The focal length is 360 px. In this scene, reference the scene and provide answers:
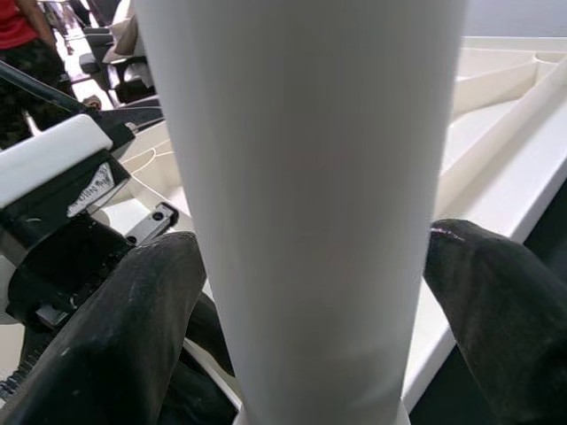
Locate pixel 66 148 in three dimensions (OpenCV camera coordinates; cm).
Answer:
(-7.0, -1.9, 11.4)

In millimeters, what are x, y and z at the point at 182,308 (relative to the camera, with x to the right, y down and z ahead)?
(-21, 21, 74)

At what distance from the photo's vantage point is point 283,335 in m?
0.063

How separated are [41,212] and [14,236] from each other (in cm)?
1.0

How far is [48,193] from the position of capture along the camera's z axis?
0.108 m

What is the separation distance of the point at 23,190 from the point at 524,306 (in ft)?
0.417

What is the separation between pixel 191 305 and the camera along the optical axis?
81mm

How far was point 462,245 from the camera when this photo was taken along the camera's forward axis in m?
0.076

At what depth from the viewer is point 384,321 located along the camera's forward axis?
0.065m

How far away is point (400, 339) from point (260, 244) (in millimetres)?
37

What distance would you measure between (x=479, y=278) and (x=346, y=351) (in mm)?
30

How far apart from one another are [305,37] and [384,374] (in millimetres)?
64

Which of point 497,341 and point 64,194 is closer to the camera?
point 497,341

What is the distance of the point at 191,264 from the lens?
0.262ft

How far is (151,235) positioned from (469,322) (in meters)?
0.136

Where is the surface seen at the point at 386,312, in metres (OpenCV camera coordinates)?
(0.018, 0.019, 0.064)

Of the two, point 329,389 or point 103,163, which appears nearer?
point 329,389

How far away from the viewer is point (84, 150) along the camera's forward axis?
0.117m

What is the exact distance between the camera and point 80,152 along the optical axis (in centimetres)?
11.6

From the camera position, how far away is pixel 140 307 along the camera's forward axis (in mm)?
61

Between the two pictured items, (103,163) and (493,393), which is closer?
(493,393)
